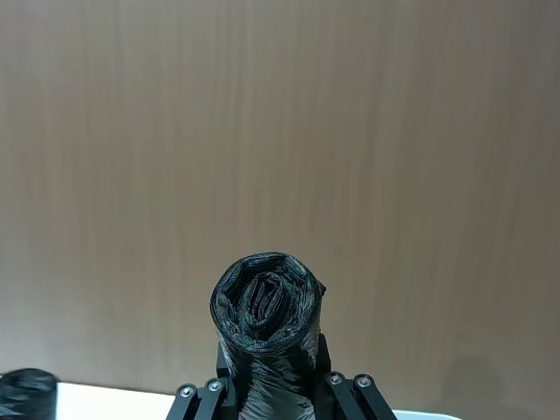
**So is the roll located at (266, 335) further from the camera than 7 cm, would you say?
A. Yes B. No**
A. Yes

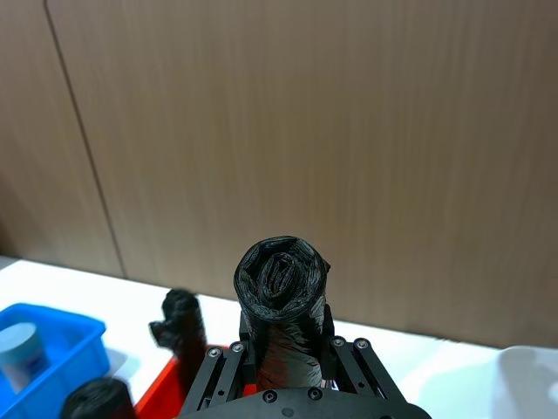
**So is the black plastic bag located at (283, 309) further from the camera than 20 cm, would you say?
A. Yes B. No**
B. No

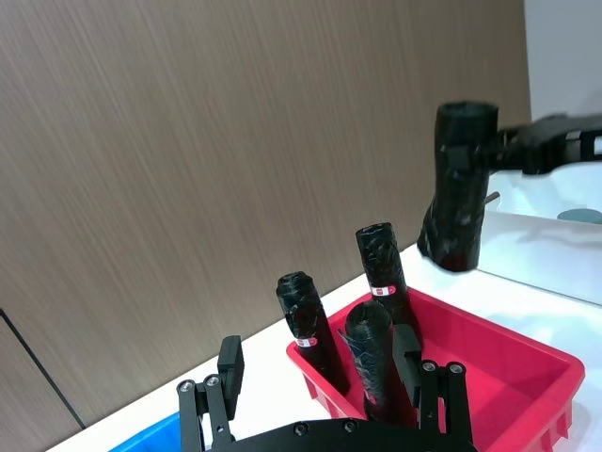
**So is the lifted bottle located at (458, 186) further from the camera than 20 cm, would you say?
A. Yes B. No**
A. Yes

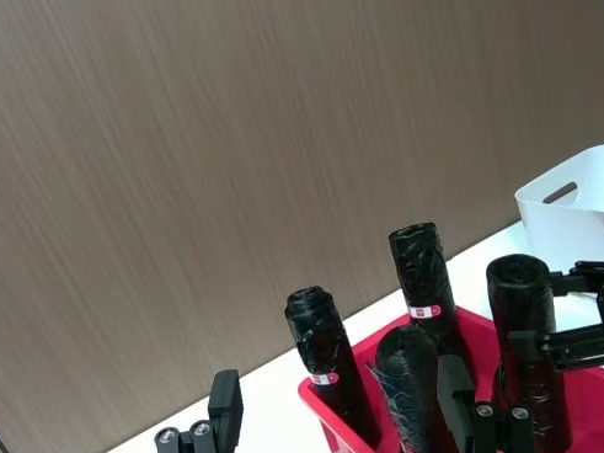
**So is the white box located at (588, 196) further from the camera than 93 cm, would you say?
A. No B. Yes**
A. No

